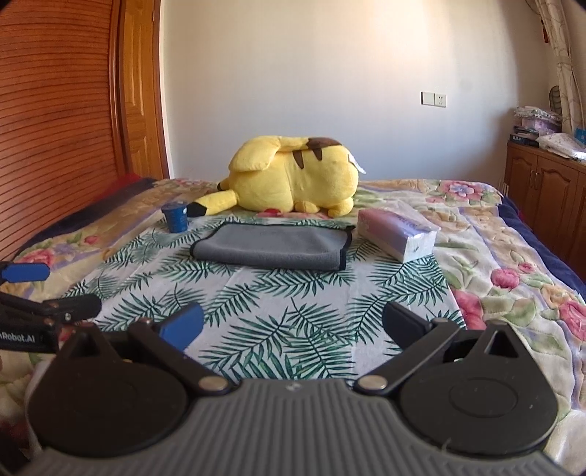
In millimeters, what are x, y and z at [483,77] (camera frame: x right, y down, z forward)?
(1225, -1057, 1193)

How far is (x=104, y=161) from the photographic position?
82.1 cm

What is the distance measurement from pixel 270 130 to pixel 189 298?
1548 millimetres

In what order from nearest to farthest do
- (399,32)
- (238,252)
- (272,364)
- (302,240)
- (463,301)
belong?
(272,364), (463,301), (238,252), (302,240), (399,32)

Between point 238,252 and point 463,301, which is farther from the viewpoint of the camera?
point 238,252

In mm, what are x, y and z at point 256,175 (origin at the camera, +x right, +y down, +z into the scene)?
(-106, -181, 733)

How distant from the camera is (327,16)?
1.28 meters

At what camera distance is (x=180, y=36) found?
146.8 cm

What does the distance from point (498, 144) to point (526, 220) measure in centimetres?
55.5

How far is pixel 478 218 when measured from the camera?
696 millimetres

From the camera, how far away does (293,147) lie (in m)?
0.74

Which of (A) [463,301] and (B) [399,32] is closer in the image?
(A) [463,301]

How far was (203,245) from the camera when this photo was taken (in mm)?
495

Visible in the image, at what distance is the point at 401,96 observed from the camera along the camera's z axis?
4.657 ft

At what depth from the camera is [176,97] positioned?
1.70 metres

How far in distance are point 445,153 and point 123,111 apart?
178.5 cm

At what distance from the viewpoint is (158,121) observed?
5.590 ft

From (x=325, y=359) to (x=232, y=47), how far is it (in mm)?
1929

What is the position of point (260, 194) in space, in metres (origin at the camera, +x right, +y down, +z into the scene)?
(-0.095, -0.127, 0.743)

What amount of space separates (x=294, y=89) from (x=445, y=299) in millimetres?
1604

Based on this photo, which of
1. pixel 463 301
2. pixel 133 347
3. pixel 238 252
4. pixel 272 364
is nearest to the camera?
pixel 133 347

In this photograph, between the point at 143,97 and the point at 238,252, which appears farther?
the point at 143,97
